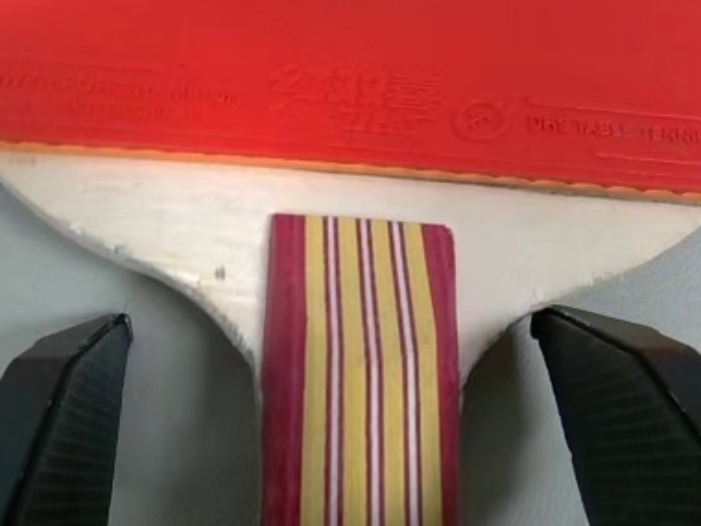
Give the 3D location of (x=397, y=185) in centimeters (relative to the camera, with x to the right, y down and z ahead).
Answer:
(0.7, -1.1, 10.9)

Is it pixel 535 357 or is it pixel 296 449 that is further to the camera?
pixel 535 357

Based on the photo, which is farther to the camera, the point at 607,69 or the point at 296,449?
the point at 607,69

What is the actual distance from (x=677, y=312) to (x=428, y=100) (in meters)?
0.057

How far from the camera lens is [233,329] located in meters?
0.091

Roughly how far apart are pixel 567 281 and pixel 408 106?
3.5cm

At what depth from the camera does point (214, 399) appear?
0.109 m

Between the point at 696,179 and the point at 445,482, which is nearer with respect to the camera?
the point at 445,482

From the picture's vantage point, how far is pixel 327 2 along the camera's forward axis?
114 mm

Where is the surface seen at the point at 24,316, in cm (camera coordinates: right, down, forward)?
(-5.0, 0.8, 10.7)

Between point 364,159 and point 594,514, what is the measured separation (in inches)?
2.20

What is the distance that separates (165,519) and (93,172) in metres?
0.050

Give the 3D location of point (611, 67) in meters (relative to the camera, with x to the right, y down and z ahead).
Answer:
(0.042, -0.032, 0.123)

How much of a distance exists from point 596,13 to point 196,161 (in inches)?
2.82

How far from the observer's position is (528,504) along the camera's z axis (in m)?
0.110

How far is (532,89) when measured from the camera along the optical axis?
0.392ft

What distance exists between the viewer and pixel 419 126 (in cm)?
11.3

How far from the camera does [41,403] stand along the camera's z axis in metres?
0.069

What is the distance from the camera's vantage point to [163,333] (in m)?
0.111

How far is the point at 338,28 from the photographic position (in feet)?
0.377

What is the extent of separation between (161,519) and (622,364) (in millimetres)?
63
